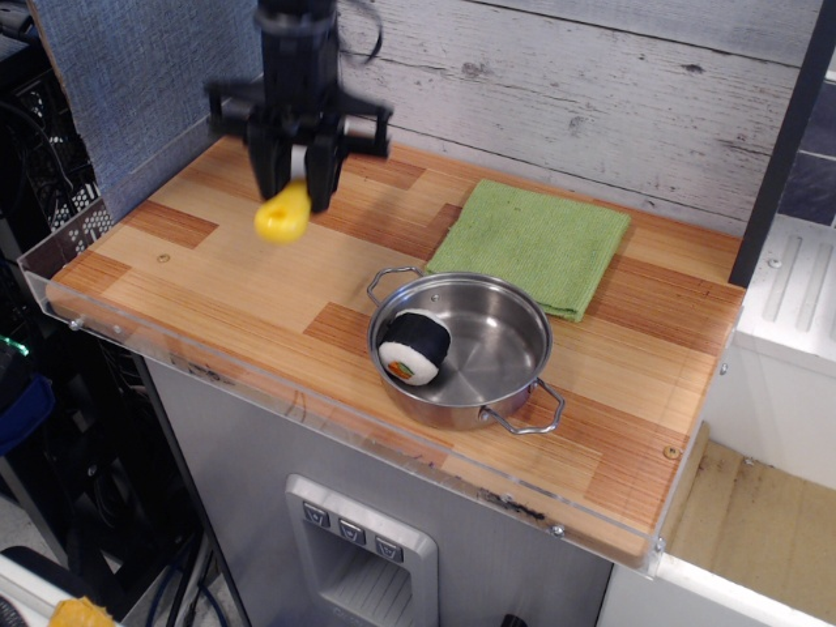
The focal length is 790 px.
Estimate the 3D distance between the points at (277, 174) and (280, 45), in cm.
8.1
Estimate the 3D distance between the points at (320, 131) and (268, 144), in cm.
3.0
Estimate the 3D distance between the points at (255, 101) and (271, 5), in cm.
5.3
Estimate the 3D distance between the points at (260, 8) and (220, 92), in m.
0.056
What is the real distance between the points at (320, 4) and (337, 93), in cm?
5.3
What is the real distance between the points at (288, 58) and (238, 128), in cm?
5.8
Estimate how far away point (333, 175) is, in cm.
43.9
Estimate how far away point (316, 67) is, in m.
0.404
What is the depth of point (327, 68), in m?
0.425
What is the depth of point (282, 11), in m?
0.387
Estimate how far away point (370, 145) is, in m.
0.433
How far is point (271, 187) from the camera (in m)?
0.451
